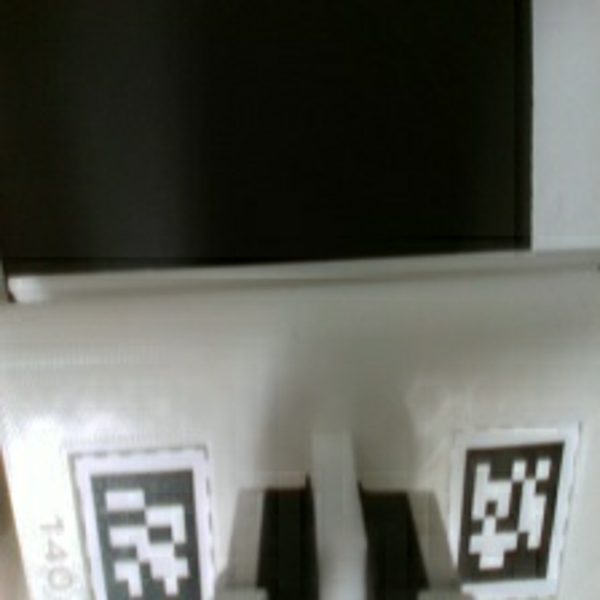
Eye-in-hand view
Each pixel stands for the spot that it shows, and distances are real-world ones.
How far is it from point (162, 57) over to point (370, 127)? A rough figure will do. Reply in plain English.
The distance from point (162, 57) to point (370, 127) is 6 cm.
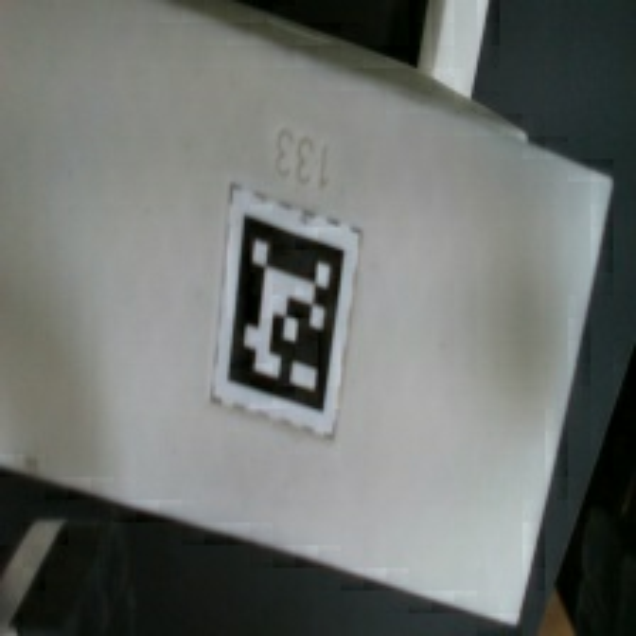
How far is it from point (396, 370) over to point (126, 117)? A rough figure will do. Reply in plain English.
The distance from point (396, 370) to point (126, 117) is 6 cm.
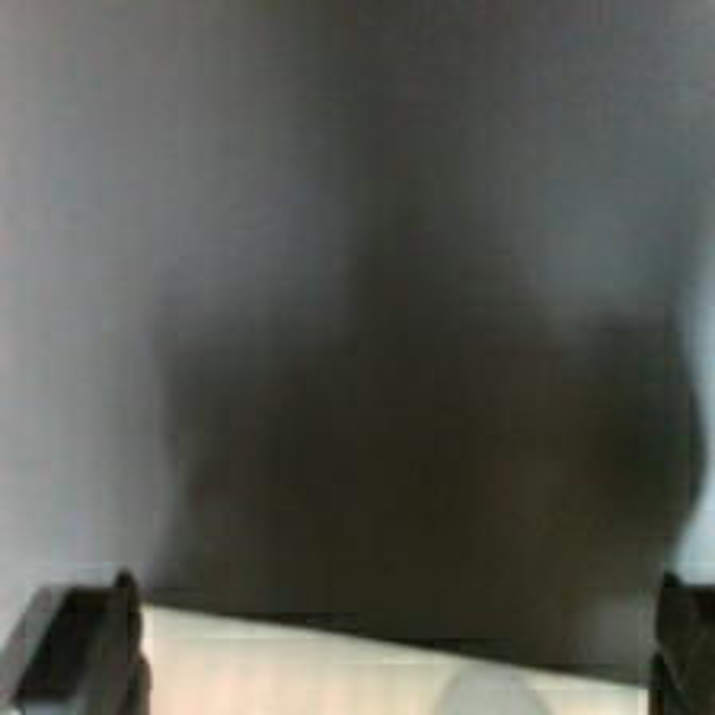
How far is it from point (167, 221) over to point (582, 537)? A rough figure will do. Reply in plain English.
The distance from point (167, 221) to point (582, 537) is 7 cm.
